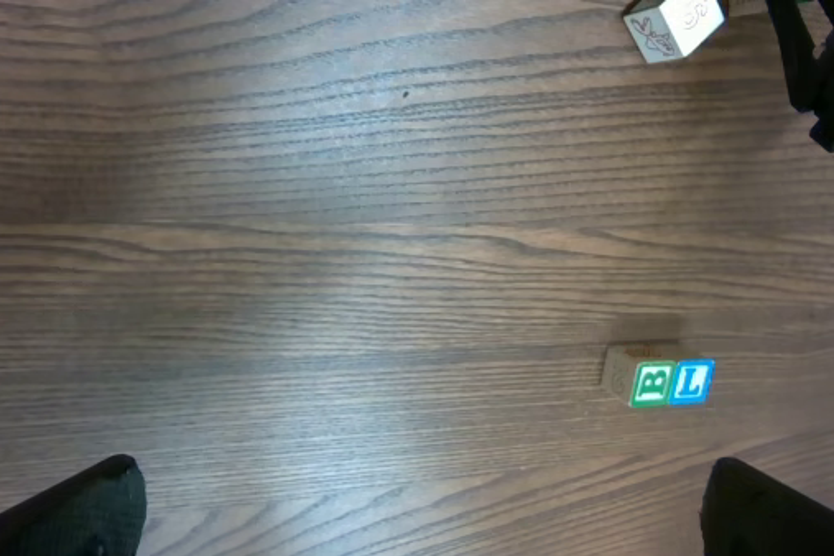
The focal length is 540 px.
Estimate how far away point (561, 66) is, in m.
0.286
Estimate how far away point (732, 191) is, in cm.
34.5
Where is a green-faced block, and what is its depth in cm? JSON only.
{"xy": [655, 370], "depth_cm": 32.7}
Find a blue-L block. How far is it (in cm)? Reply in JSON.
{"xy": [696, 370], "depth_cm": 33.3}
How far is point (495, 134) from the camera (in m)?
0.286
